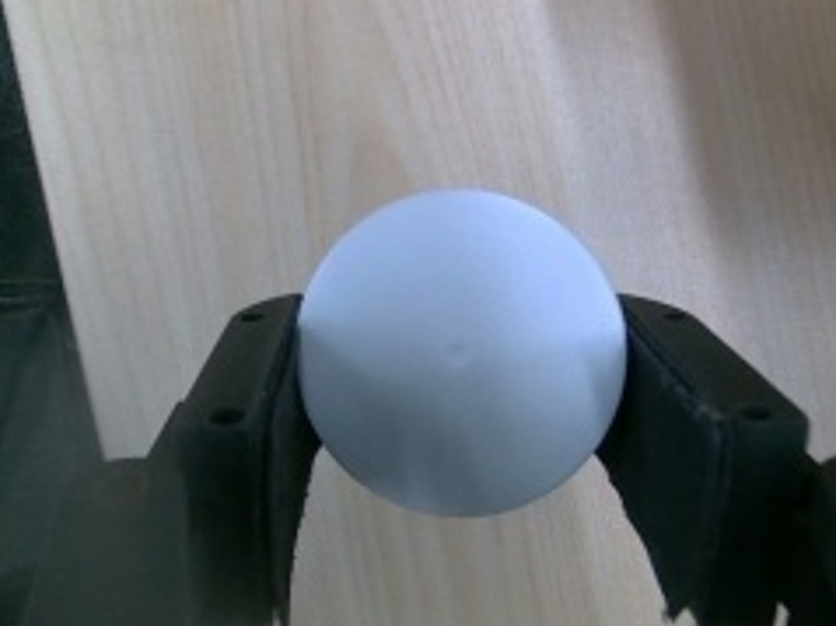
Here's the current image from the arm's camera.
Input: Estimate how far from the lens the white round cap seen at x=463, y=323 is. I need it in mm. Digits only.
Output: 82
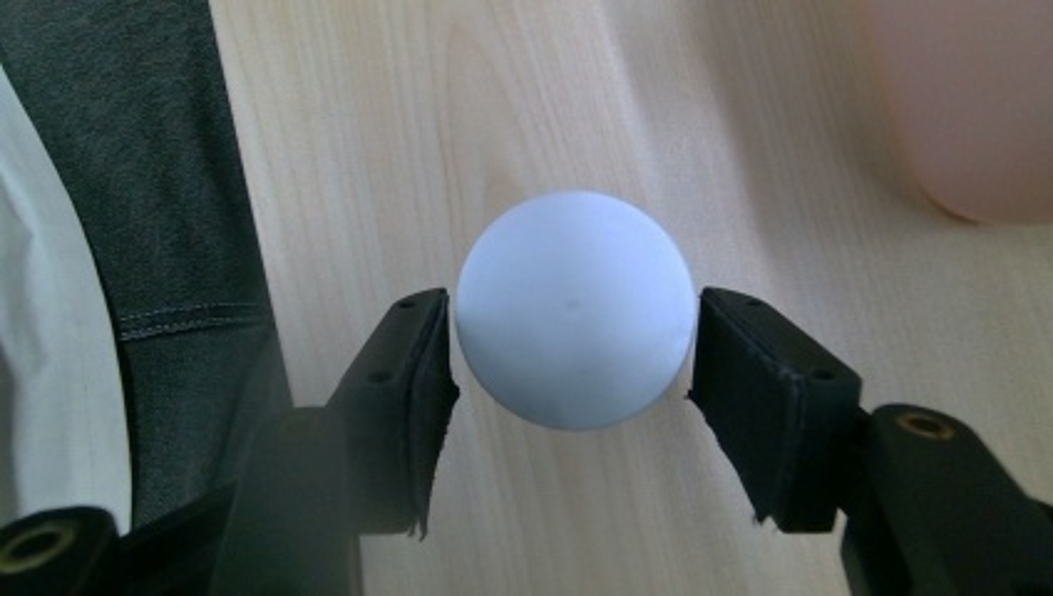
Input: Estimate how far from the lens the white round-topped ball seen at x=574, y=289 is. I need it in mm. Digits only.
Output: 82
